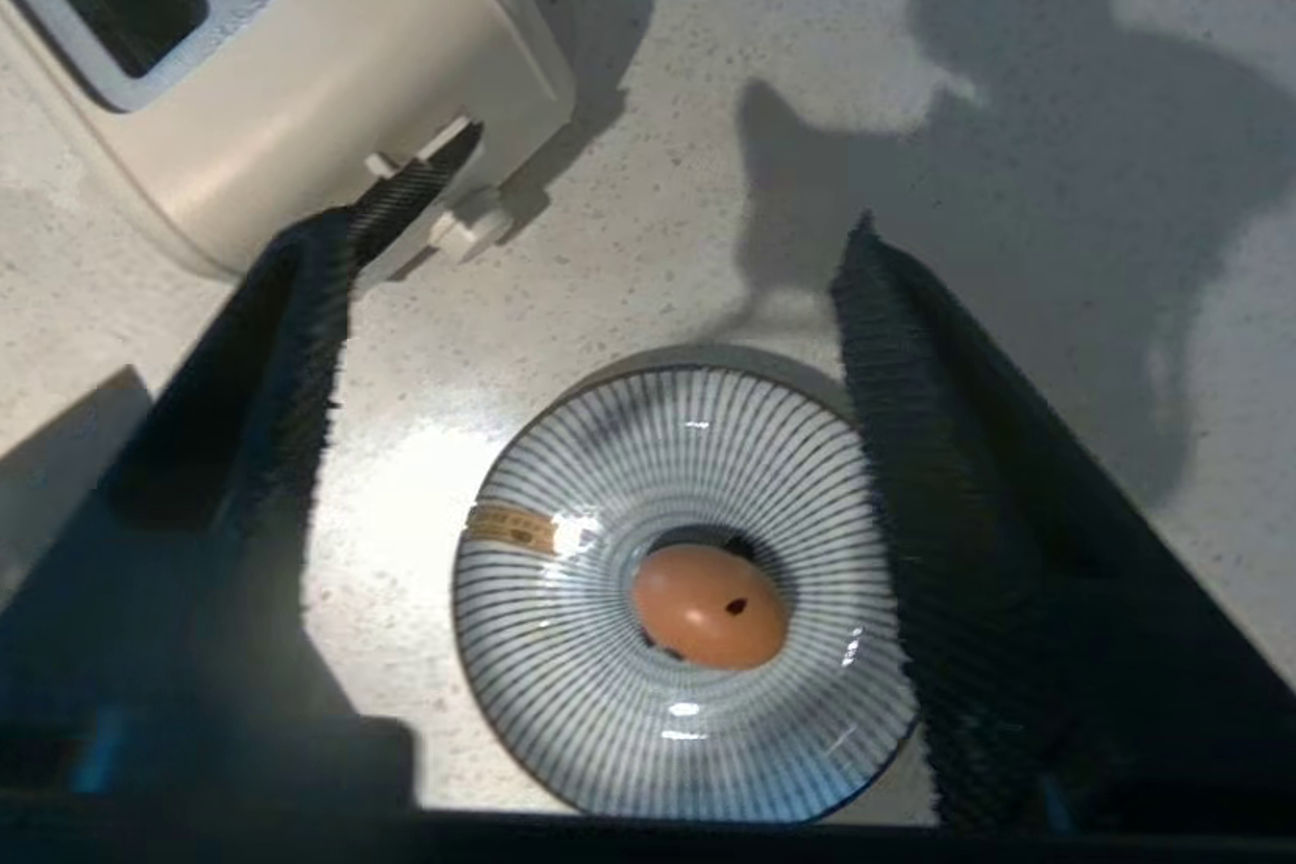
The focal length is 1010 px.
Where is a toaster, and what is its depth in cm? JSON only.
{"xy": [257, 69], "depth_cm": 26.7}
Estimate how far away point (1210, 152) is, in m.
0.34
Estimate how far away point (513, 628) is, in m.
0.38
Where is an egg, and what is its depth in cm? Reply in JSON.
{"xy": [708, 603], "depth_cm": 33.2}
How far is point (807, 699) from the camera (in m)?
0.36
